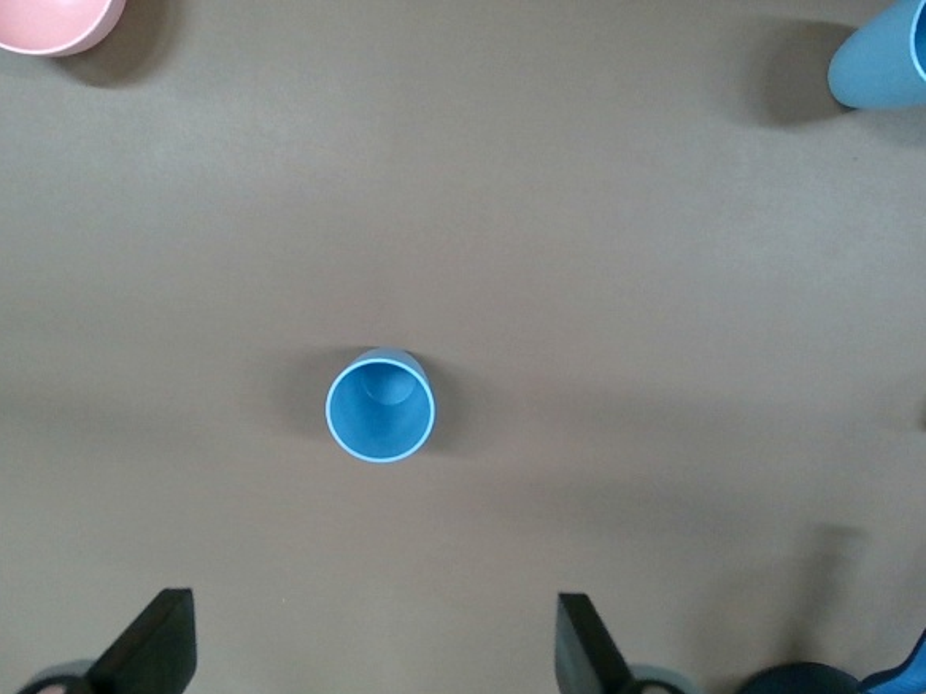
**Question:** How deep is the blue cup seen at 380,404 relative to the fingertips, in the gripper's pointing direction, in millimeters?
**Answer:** 383 mm

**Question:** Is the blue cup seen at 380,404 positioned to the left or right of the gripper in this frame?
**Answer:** left

